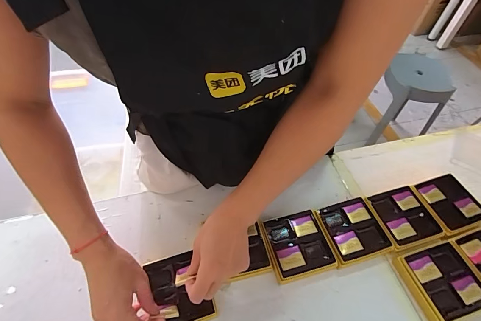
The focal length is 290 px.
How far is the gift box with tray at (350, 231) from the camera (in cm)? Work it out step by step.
Opposite edges: (341, 202), (368, 258)
Physical span: about 10.7 cm
Apparent span = sqrt((368 - 341)^2 + (258 - 202)^2) = 62 px
Depth = focal length * physical span / apparent span = 290 * 10.7 / 62 = 50.0 cm
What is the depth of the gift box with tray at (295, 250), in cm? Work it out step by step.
Opposite edges: (288, 215), (306, 276)
Physical span: about 10.7 cm
Apparent span = sqrt((306 - 288)^2 + (276 - 215)^2) = 64 px
Depth = focal length * physical span / apparent span = 290 * 10.7 / 64 = 48.5 cm
